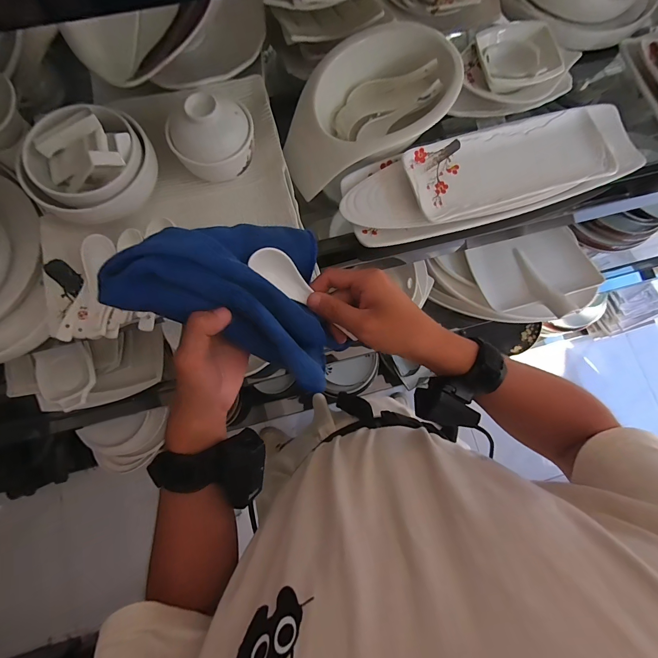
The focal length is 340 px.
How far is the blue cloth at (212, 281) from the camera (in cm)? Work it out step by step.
Edges: (122, 252), (338, 345)
Actual size ≈ 20.4 cm
Size in pixels = √((338 − 122)² + (345 − 252)²) = 235 px
Depth = focal length × actual size ÷ size in pixels = 340 × 20.4 ÷ 235 = 29.5 cm
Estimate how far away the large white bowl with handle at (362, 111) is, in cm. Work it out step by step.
Edges: (284, 154), (461, 58)
Actual size ≈ 29.6 cm
Size in pixels = √((461 − 284)² + (154 − 58)²) = 201 px
Depth = focal length × actual size ÷ size in pixels = 340 × 29.6 ÷ 201 = 50.1 cm
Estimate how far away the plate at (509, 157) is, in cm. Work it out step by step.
Edges: (414, 193), (628, 135)
Actual size ≈ 33.1 cm
Size in pixels = √((628 − 414)² + (193 − 135)²) = 222 px
Depth = focal length × actual size ÷ size in pixels = 340 × 33.1 ÷ 222 = 50.7 cm
